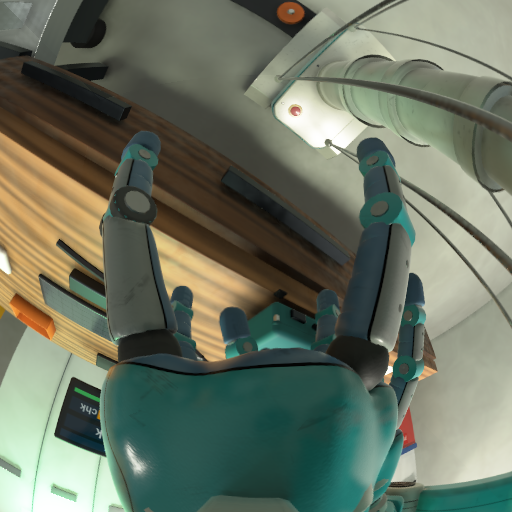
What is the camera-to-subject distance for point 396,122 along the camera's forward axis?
0.259 metres

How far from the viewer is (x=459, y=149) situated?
5.79 inches

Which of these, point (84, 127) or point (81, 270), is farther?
point (81, 270)

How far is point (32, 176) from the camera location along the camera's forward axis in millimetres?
225

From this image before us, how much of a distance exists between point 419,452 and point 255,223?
3218mm

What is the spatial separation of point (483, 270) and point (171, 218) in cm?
250.2

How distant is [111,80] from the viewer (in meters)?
0.699

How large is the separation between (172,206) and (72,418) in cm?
86.5

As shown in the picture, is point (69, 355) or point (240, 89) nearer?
point (240, 89)

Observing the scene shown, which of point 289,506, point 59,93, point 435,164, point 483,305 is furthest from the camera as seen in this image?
point 483,305

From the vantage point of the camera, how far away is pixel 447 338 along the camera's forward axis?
6.715 ft

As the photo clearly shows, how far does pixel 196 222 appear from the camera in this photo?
355mm

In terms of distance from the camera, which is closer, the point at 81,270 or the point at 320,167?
the point at 81,270

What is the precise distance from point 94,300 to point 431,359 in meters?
1.298

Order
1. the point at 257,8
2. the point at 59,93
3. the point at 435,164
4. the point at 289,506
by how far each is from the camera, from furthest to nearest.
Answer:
the point at 435,164 → the point at 257,8 → the point at 59,93 → the point at 289,506

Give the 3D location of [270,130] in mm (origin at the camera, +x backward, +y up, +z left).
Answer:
(-900, 547, -63)

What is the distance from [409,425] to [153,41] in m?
3.582

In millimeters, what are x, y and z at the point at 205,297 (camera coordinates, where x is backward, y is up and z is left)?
(-387, -72, 87)

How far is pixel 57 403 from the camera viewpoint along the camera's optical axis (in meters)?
0.896

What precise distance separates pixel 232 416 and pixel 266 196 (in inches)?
17.24

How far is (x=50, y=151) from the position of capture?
227 mm

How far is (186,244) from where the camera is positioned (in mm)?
312

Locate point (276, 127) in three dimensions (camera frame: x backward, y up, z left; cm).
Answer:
(-89.0, 55.7, -8.9)
